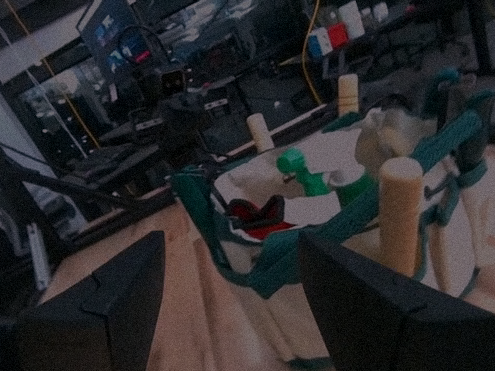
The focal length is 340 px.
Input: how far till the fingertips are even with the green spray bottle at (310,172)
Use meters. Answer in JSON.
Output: {"estimate_m": 0.122}
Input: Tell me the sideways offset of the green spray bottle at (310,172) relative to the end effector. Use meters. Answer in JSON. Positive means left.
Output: {"left_m": -0.061}
